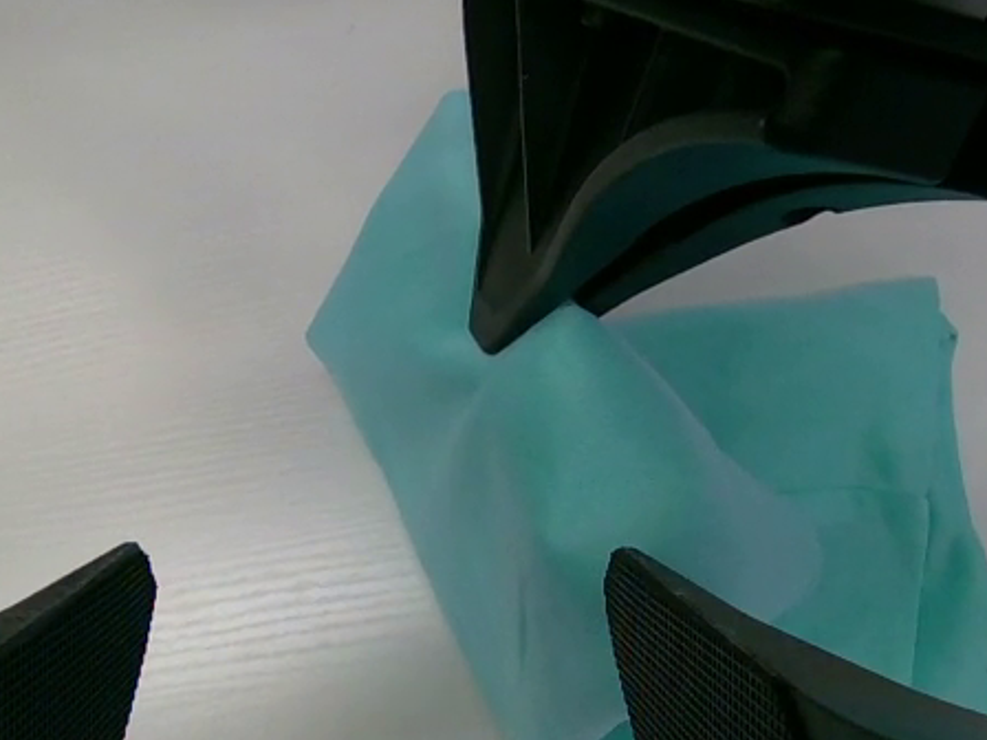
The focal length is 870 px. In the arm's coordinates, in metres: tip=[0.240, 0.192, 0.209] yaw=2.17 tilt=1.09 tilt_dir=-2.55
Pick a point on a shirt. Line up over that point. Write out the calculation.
Shirt: pixel (651, 512)
Spot straight below the gripper: (370, 620)
Error right in the image ≈ 0.053 m
Error up in the image ≈ 0.012 m
Image right, in the arm's axes = (cos(yaw), sin(yaw)) = (cos(2.17), sin(2.17)) = (-0.564, 0.826)
Image up, in the arm's axes = (-sin(yaw), cos(yaw)) = (-0.826, -0.564)
Move = error right × image right + error up × image up = 0.053 × (-0.564, 0.826) + 0.012 × (-0.826, -0.564) = (-0.040, 0.037) m
Goal = tip + move = (0.240, 0.192) + (-0.040, 0.037) = (0.200, 0.229) m
Distance to move = √((-0.040)² + 0.037²) = 0.054 m
Lined up before moving (within 0.02 m)? 0.054 ≥ 0.02, so no
